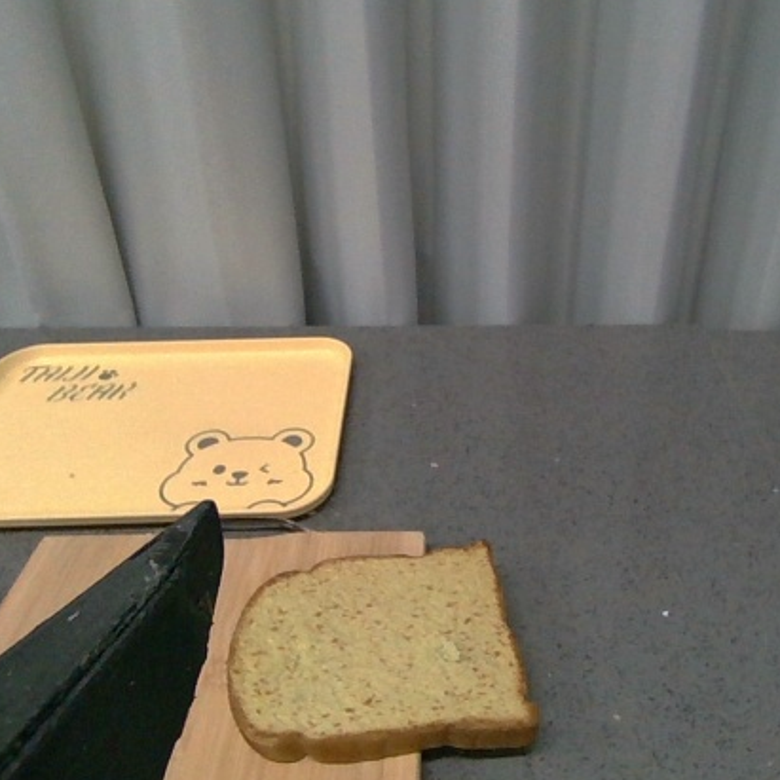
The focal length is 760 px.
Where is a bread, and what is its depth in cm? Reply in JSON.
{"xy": [369, 657], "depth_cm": 38.0}
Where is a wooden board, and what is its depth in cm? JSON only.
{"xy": [213, 761], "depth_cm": 35.2}
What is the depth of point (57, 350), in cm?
69.4
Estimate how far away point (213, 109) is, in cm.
62.1
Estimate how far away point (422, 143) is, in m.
0.683
